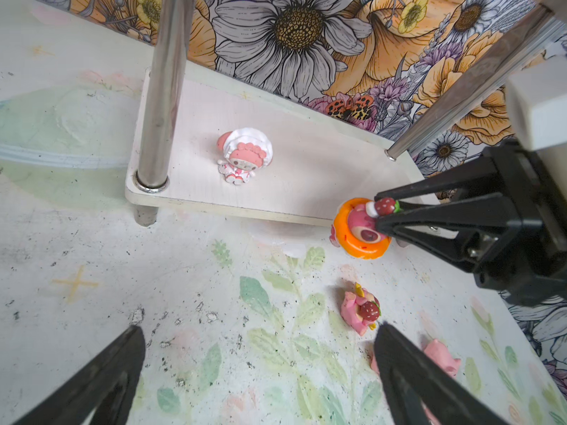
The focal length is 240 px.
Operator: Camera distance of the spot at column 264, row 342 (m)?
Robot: 0.260
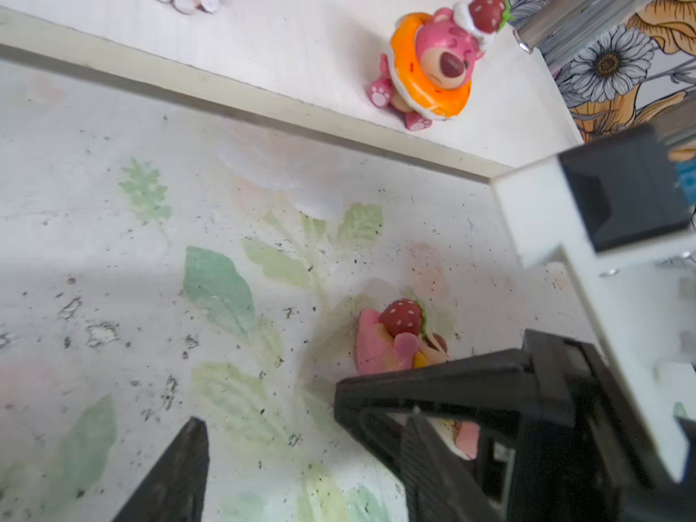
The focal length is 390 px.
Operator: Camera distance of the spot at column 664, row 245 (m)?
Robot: 0.118
